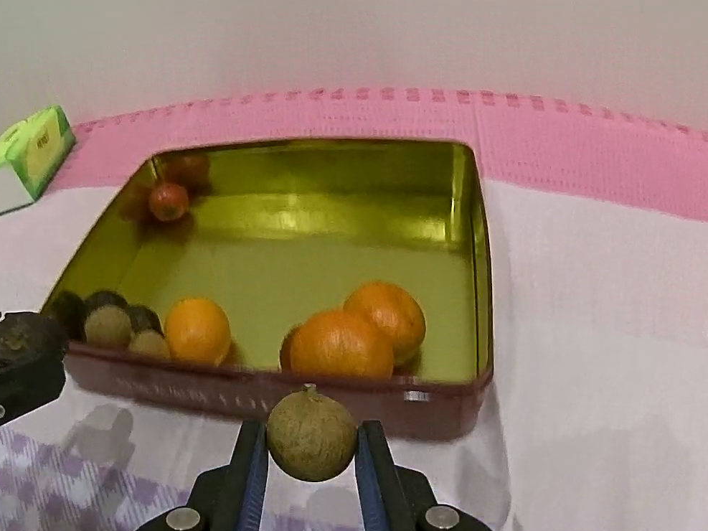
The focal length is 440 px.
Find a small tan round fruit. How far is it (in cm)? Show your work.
Pixel: (310, 435)
Edge pixels: (271, 410), (349, 462)
Span in the image = sqrt((349 - 271)**2 + (462 - 410)**2) = 94 px
Actual span ~ 2.5 cm
Depth = focal length * actual span / span in the image = 440 * 2.5 / 94 = 11.7 cm
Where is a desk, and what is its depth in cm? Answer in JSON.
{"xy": [671, 408], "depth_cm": 17.2}
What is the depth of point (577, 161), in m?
0.299
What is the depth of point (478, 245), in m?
0.228
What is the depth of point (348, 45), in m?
0.378
